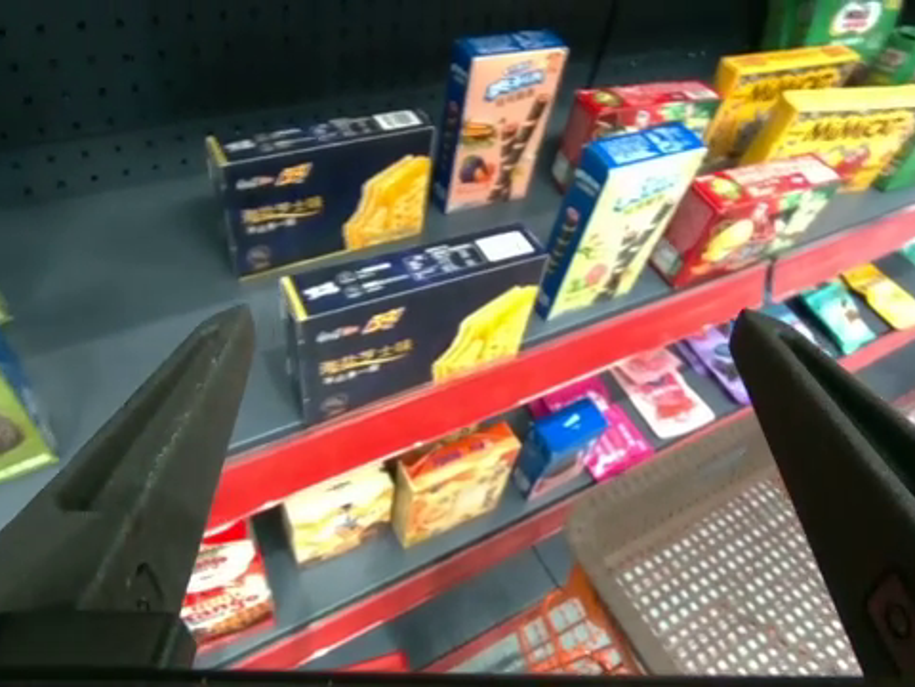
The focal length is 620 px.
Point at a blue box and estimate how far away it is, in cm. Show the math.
Pixel: (323, 184)
Edge pixels: (222, 207), (429, 176)
Apparent size = sqrt((429 - 222)^2 + (207 - 176)^2) = 209 px
Physical size ≈ 17.1 cm
Distance = focal length * physical size / apparent size = 620 * 17.1 / 209 = 50.7 cm
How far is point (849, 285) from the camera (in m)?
1.29
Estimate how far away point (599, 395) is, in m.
1.03
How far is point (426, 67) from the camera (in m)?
0.65
